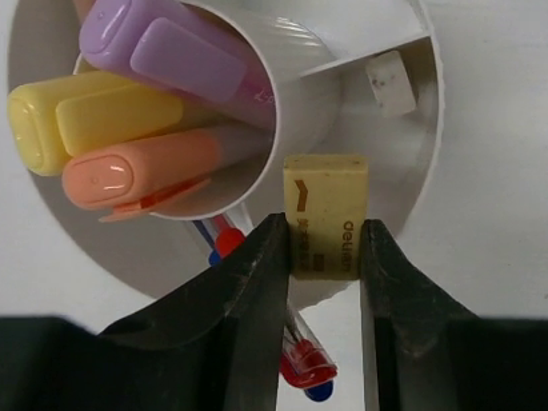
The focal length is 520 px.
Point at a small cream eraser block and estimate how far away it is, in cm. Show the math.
Location: (323, 203)
Edges: (326, 155), (326, 280)
Span in the image = 280 − 155 = 125 px
Actual span ≈ 3.4 cm
Distance from the camera = focal length × actual span / span in the image = 520 × 3.4 / 125 = 14.1 cm
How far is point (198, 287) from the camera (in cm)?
9.2
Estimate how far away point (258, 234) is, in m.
0.13
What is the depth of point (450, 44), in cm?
23.9
